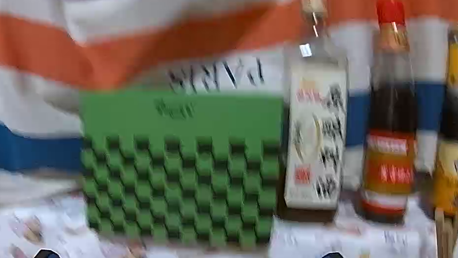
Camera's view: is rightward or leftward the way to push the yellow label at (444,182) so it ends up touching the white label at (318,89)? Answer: leftward
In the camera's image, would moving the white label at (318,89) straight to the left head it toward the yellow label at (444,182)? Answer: no
